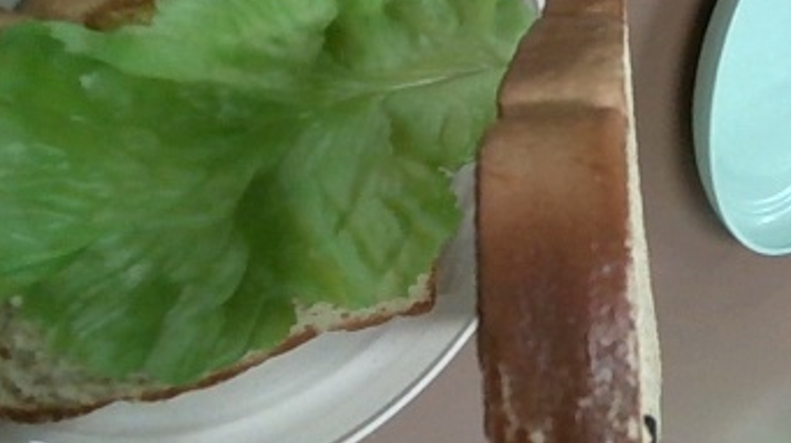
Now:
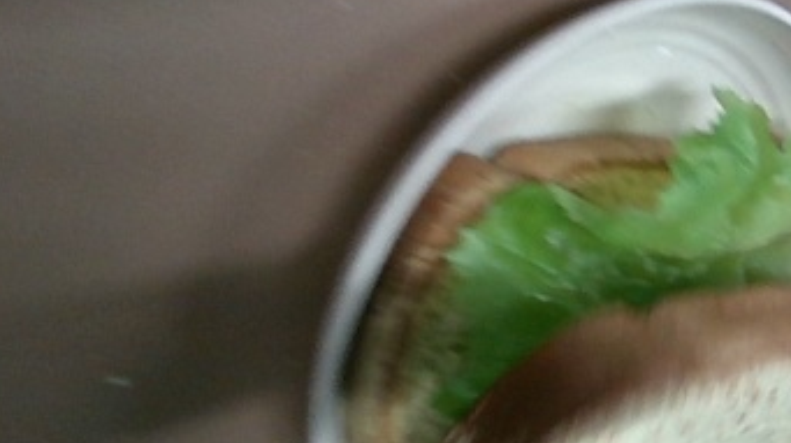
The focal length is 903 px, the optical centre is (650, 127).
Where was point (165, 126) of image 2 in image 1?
out of view
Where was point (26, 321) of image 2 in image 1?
out of view
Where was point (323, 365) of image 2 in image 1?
out of view
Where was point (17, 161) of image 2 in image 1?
out of view
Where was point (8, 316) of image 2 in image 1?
out of view
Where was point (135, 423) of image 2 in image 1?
out of view
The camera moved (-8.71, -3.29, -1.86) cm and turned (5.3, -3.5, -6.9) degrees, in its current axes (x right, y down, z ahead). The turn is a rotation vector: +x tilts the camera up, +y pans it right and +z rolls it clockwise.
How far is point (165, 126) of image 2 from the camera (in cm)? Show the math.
Match in image 1: out of view, so can't triangulate
Depth ≈ 18.2 cm
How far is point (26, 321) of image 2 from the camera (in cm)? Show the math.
Match in image 1: out of view, so can't triangulate
Depth ≈ 17.6 cm
